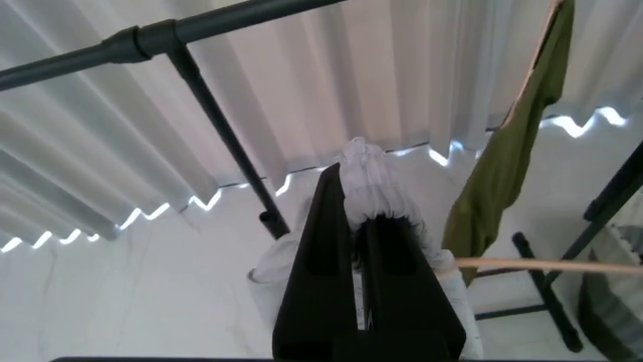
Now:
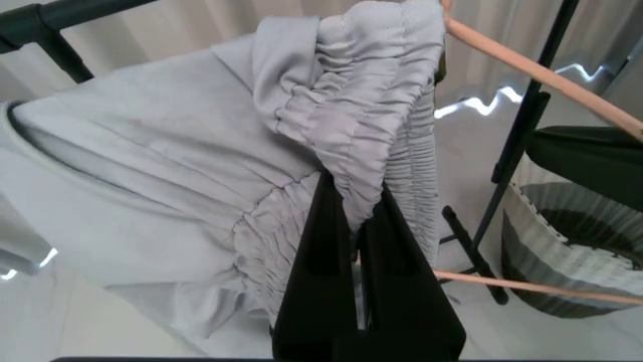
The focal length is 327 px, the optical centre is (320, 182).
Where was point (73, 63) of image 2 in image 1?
[192, 72]
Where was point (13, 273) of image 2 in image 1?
[97, 236]
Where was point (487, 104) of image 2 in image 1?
[581, 124]
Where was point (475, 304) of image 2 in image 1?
[541, 346]
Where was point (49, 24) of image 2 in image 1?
[180, 38]
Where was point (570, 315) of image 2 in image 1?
out of view
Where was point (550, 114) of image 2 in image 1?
out of view
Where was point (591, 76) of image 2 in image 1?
out of view
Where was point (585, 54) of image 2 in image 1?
out of view
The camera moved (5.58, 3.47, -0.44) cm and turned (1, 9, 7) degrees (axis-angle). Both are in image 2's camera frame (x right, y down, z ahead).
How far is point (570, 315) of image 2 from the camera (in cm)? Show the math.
Same point in image 1: out of view, so can't triangulate
Estimated depth ≈ 101.5 cm
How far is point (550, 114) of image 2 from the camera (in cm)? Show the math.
Same point in image 1: out of view, so can't triangulate
Estimated depth ≈ 154.8 cm
